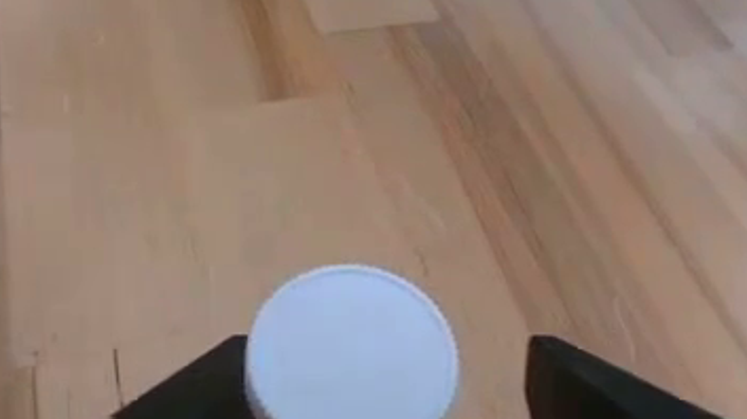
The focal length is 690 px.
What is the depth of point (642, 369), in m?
0.156
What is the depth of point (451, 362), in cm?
8.2
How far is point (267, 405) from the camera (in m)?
0.078
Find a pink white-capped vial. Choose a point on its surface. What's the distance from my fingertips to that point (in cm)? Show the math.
Where the fingertips would meet: pixel (401, 358), depth ≈ 10.9 cm
Pink white-capped vial: pixel (352, 352), depth ≈ 8.2 cm
Forward = object depth − fingertip depth = 8.2 − 10.9 = -2.7 cm
Right of the fingertips ≈ -0.8 cm
Down from the fingertips ≈ -0.5 cm
Straight-line distance = √(forward² + right² + down²) = √((-2.7)² + (-0.8)² + (-0.5)²) = 2.9 cm
